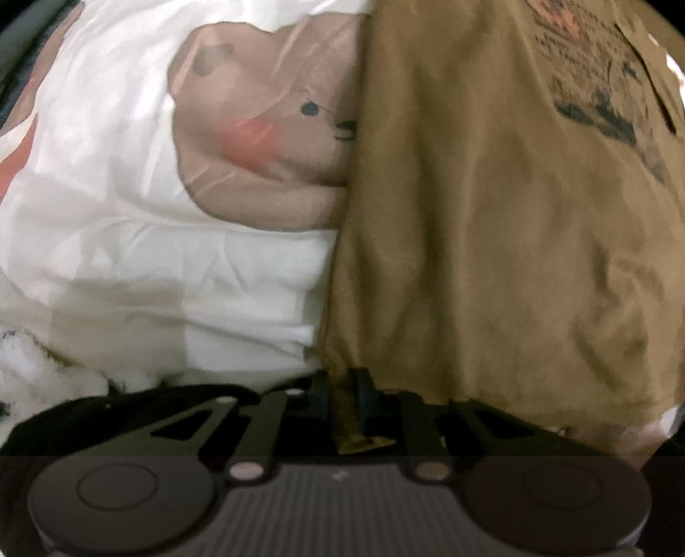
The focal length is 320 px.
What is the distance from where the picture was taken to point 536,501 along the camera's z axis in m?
0.043

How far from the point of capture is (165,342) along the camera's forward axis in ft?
0.491

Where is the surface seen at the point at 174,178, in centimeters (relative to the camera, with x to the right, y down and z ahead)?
(-9.4, -6.9, 15.2)

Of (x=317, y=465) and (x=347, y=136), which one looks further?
(x=347, y=136)

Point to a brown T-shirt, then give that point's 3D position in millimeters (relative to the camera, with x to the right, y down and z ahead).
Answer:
[492,236], at (85, -36, 160)

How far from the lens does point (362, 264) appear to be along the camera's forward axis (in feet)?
0.501

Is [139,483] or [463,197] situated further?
[463,197]

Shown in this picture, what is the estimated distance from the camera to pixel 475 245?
6.20 inches

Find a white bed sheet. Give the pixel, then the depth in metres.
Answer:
[129,214], 0.147 metres

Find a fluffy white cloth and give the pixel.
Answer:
(26, 373)

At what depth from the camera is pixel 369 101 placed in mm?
146

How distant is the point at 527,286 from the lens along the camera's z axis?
0.164 meters

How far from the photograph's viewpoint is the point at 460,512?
0.145 feet

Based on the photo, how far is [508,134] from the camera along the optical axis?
161 millimetres

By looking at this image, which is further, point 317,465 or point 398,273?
point 398,273

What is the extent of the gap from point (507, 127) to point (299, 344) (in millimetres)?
186

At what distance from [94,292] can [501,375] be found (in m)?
0.244

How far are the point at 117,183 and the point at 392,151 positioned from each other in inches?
6.31

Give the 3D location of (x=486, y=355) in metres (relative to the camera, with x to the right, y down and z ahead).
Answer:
(0.084, 0.032, 0.166)

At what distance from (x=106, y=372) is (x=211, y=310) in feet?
0.258
